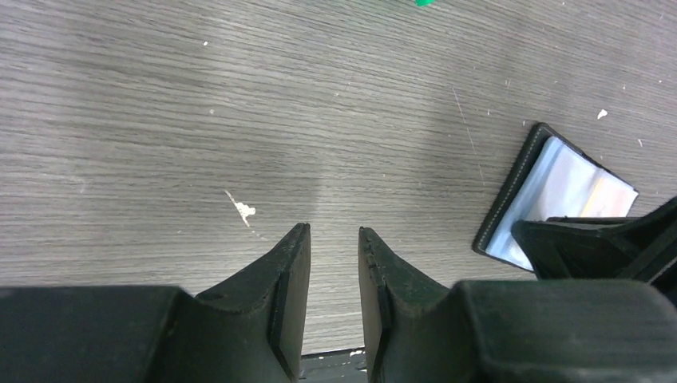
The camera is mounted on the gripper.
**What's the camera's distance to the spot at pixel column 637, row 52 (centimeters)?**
26.3 cm

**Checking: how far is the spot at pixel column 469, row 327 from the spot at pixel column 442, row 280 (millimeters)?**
236 mm

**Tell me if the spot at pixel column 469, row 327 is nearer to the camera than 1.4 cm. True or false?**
False

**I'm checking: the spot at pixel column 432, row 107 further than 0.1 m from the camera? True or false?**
True

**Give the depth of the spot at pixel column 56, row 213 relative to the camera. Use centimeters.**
15.3 cm

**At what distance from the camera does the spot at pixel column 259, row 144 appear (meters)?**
0.177 m

